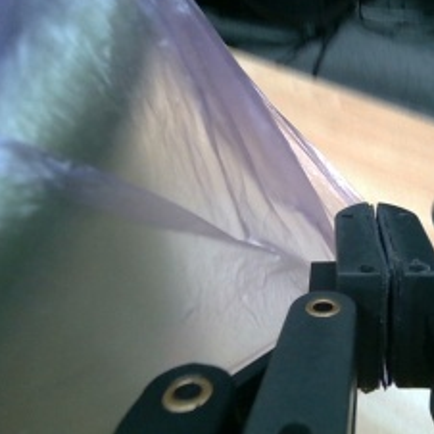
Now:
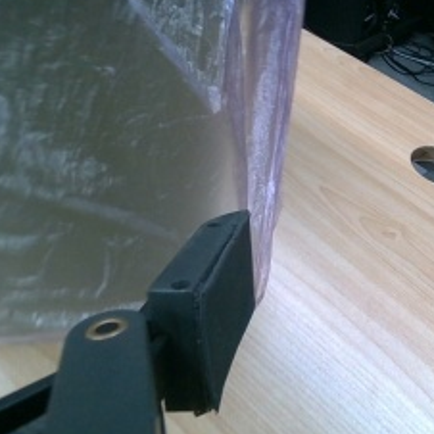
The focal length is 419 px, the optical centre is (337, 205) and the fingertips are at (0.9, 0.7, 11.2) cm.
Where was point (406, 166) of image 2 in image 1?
[430, 237]
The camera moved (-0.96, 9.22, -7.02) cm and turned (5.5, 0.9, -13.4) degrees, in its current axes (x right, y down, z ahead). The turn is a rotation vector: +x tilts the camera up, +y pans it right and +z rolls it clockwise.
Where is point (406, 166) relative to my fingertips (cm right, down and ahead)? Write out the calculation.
Match in image 1: (430, 237)
Lens distortion: small
With the camera's turn undone = (430, 237) rotated by (-5.5, -0.9, 13.4) degrees = (410, 298)
Shift in y = 298 - 166 = 132 px
Pixels from centre = 298 - 205 = 93 px
Depth = (focal length × move down - pixels from centre × move ahead) / shift = (419 × 9.22 - 93 × (-7.02)) / 132 = (3863.18 - (-652.86)) / 132 = 4516.04 / 132 = 34.2 cm
Right of the camera = (x - centre x) × depth / focal length = (406 - 337) × 34.2 / 419 = 5.6 cm
Down from the camera = (y - centre y) × depth / focal length = (166 - 205) × 34.2 / 419 = -3.2 cm
From the fingertips = (right, down, depth) - fingertips = (5.6, -3.2, 34.2) - (0.9, 0.7, 11.2) = (4.7, -3.9, 23.0) cm
Would closing now pinch that exact spot? no
